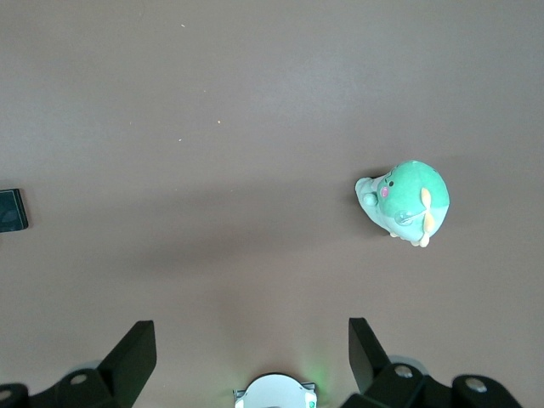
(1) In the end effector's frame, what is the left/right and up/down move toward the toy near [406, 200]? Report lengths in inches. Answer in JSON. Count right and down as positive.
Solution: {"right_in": 8.1, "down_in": -1.2}
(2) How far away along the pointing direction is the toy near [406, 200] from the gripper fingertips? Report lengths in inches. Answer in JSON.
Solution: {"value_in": 12.4}
